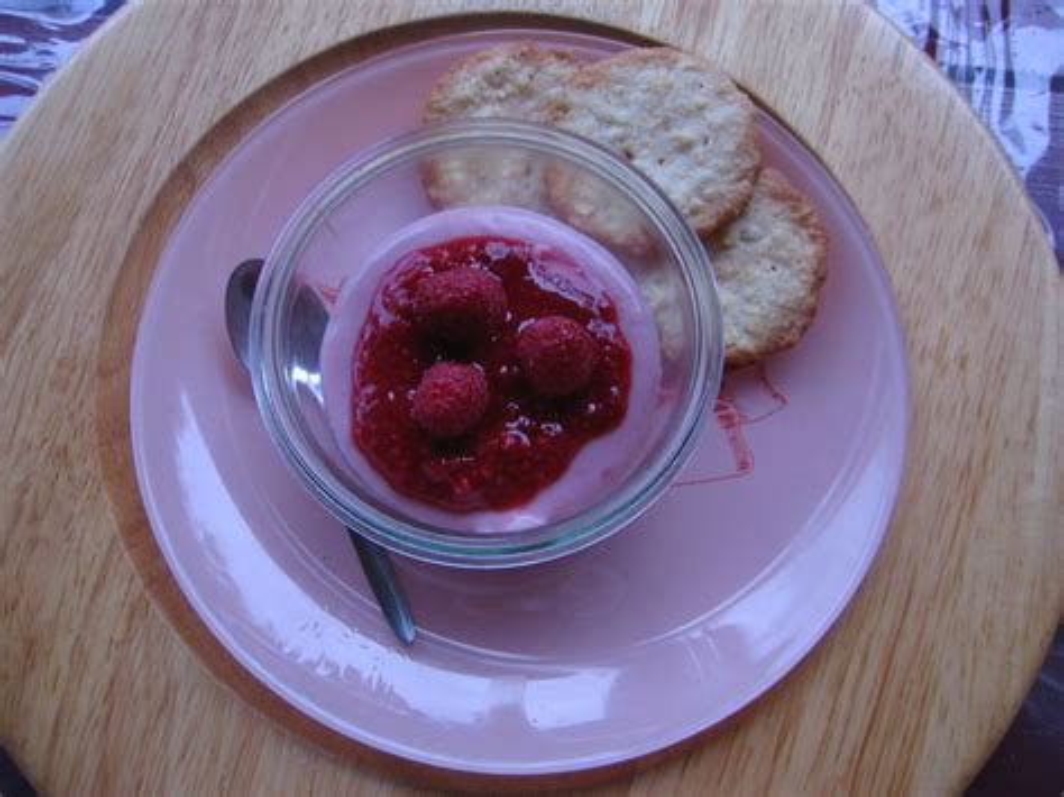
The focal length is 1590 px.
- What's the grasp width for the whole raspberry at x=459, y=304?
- 0.9 in
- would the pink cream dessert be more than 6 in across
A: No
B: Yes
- A
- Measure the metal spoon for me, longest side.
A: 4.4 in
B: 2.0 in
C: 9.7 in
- A
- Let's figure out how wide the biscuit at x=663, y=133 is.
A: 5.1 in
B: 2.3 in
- B
